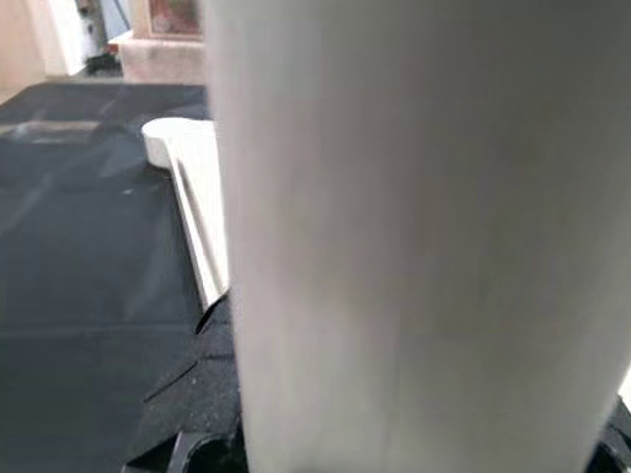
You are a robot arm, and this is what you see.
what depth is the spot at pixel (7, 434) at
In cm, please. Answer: 21.0 centimetres
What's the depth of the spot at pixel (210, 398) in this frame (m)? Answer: 0.065 metres
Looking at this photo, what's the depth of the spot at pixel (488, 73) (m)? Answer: 0.040 metres
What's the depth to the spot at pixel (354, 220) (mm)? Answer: 48 millimetres
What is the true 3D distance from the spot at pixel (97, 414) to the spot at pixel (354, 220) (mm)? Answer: 213 millimetres
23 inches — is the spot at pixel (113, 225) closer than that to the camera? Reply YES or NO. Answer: YES
